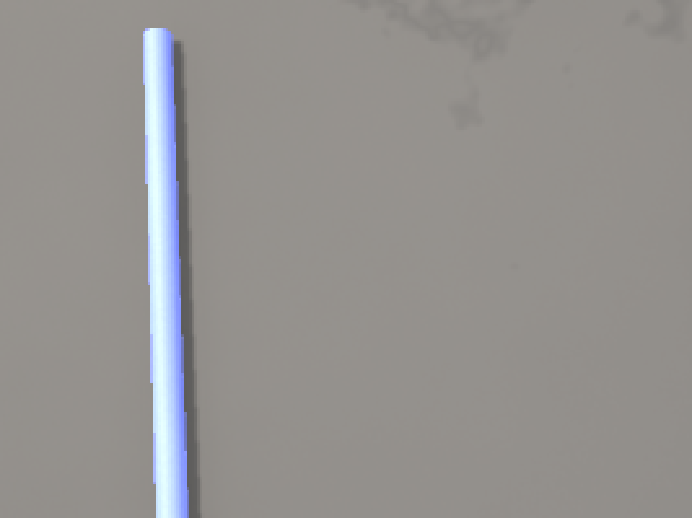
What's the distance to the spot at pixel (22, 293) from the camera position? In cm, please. 21.5 cm.
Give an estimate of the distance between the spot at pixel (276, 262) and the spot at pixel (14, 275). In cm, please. 4.8 cm.
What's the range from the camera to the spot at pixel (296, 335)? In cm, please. 19.5 cm.
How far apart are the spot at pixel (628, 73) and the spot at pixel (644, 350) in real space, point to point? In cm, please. 4.4 cm.
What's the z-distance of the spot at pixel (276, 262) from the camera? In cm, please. 20.0 cm.
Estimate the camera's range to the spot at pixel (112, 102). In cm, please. 22.1 cm.
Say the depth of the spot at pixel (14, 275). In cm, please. 21.7 cm.
